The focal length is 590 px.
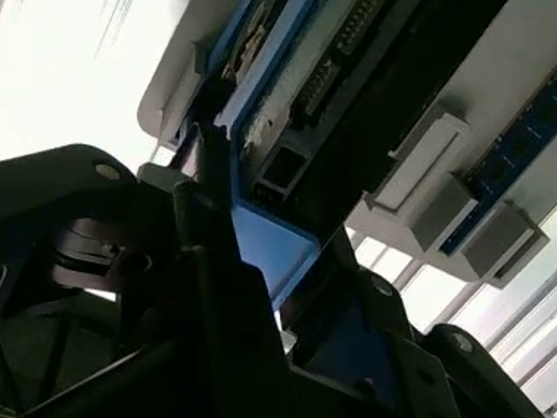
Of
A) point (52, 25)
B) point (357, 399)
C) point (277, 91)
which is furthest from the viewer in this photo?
point (52, 25)

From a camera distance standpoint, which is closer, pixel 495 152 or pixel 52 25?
pixel 52 25

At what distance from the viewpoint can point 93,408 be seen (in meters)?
0.068

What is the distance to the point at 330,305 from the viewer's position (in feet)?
0.419

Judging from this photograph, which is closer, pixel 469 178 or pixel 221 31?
pixel 221 31

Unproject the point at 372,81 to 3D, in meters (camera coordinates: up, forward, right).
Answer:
(0.022, 0.105, 0.016)

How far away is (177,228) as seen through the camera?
101 millimetres

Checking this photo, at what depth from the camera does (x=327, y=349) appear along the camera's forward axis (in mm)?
121

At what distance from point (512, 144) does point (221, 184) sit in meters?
0.196

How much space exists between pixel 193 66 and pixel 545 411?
33.0cm

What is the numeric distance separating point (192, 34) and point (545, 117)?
15.6cm

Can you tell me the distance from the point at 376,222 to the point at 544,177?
84 millimetres

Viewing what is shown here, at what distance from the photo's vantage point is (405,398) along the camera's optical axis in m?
0.089

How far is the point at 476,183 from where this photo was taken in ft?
0.932

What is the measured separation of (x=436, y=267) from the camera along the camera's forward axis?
321 millimetres

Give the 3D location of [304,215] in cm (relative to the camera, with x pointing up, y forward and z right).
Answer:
(-0.1, 11.7, 0.5)

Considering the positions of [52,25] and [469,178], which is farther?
[469,178]

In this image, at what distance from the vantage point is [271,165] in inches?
4.41

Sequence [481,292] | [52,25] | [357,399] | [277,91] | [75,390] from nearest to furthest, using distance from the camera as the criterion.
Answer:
[75,390] → [357,399] → [277,91] → [52,25] → [481,292]

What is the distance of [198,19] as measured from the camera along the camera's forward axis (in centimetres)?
24.4

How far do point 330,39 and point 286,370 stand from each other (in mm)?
59

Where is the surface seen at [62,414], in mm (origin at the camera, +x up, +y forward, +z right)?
(-24, 65, -25)
